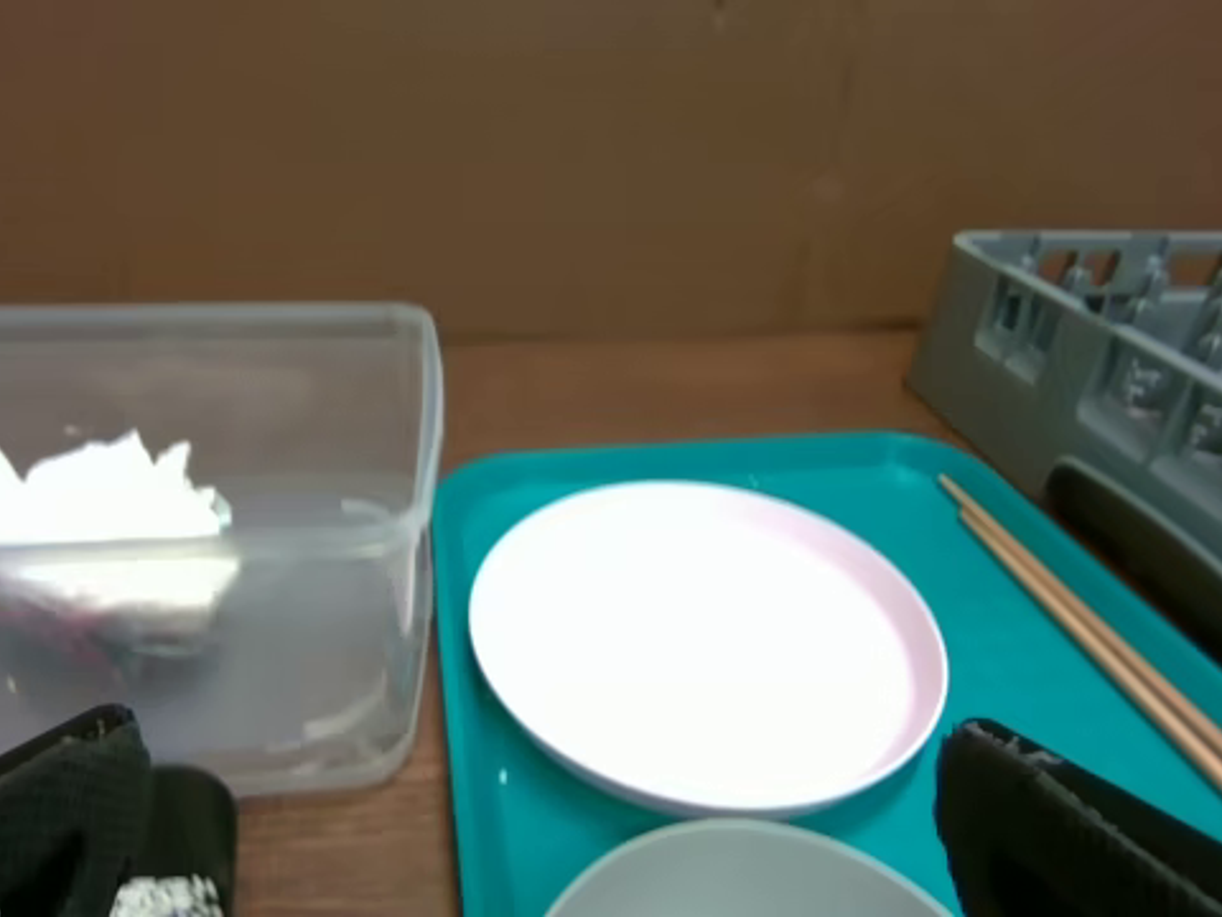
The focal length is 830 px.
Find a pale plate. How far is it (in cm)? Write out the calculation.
Position in the image: (711, 650)
Edge pixels: (471, 641), (946, 656)
Apparent size = √((946 - 471)² + (656 - 641)²) = 475 px
Physical size ≈ 18.2 cm
Depth = focal length × physical size / apparent size = 830 × 18.2 / 475 = 31.8 cm
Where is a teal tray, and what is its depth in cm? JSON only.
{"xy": [540, 824], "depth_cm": 27.2}
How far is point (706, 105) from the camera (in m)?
0.55
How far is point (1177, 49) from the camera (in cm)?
58.3
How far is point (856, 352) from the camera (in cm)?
61.9
